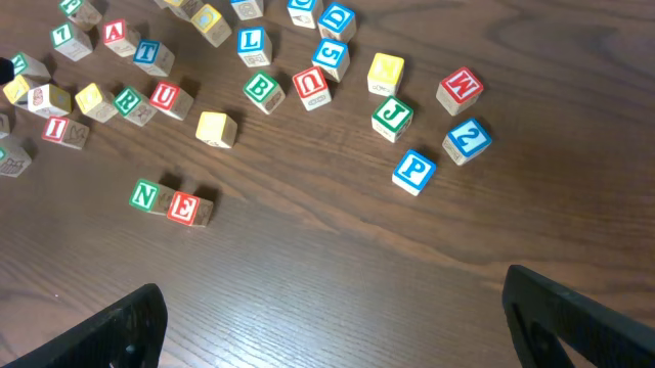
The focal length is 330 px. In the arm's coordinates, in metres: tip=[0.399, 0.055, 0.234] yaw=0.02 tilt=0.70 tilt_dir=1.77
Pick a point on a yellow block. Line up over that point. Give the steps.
Yellow block: at (385, 73)
Going straight down, the gripper lands at: (363, 280)
Gap right in the image ~ 0.029 m
Gap up in the image ~ 0.201 m
Image right, in the arm's axes = (cos(yaw), sin(yaw)) = (cos(0.02), sin(0.02)) = (1.000, 0.020)
Image up, in the arm's axes = (-sin(yaw), cos(yaw)) = (-0.020, 1.000)
Move = gap right * image right + gap up * image up = 0.029 * (1.000, 0.020) + 0.201 * (-0.020, 1.000) = (0.025, 0.202) m
New position = tip + move = (0.399, 0.055) + (0.025, 0.202) = (0.424, 0.257) m
Distance to move = sqrt(0.025**2 + 0.202**2) = 0.204 m
Already lined up (within 0.02 m)? 0.204 >= 0.02, so no
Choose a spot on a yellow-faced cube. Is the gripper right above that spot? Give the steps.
Yellow-faced cube: at (217, 127)
Going straight down, the gripper lands at: (363, 280)
Gap right in the image ~ -0.149 m
Gap up in the image ~ 0.157 m
Image right, in the arm's axes = (cos(yaw), sin(yaw)) = (cos(0.02), sin(0.02)) = (1.000, 0.020)
Image up, in the arm's axes = (-sin(yaw), cos(yaw)) = (-0.020, 1.000)
Move = gap right * image right + gap up * image up = -0.149 * (1.000, 0.020) + 0.157 * (-0.020, 1.000) = (-0.152, 0.154) m
New position = tip + move = (0.399, 0.055) + (-0.152, 0.154) = (0.247, 0.209) m
Distance to move = sqrt((-0.152)**2 + 0.154**2) = 0.216 m
Lined up (within 0.02 m)? 0.216 >= 0.02, so no
